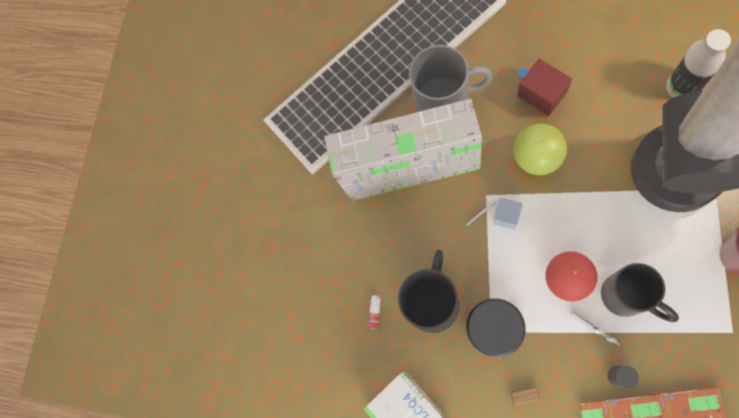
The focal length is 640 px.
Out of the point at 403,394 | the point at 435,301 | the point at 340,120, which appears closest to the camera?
the point at 403,394

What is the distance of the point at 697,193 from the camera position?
0.923 metres

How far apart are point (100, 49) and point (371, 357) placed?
172.2 cm

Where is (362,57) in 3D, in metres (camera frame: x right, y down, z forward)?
(-0.011, -0.256, 1.078)

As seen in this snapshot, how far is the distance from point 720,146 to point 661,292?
8.23 inches

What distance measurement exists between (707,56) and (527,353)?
19.05 inches

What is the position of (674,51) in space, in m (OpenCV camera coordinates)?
(0.484, -0.249, 1.014)

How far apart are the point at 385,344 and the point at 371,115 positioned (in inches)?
14.55

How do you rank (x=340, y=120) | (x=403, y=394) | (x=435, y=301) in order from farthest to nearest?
(x=340, y=120) → (x=435, y=301) → (x=403, y=394)

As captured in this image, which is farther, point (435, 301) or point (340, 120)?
point (340, 120)

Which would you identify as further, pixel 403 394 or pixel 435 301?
pixel 435 301

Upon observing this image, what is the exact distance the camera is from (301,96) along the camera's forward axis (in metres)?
1.078

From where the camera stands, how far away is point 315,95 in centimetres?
107.5

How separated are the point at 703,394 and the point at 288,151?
721 mm

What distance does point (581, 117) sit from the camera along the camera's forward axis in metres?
1.012

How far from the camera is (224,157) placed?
1093mm

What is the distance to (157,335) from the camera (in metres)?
1.036

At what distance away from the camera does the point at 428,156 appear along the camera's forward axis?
0.906 meters

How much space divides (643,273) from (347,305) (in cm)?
43.5

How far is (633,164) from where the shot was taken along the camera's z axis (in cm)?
95.6

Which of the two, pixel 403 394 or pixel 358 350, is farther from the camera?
pixel 358 350

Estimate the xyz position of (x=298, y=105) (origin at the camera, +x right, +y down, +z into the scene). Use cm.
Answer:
(-11.9, -17.4, 107.6)

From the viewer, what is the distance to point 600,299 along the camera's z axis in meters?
0.943
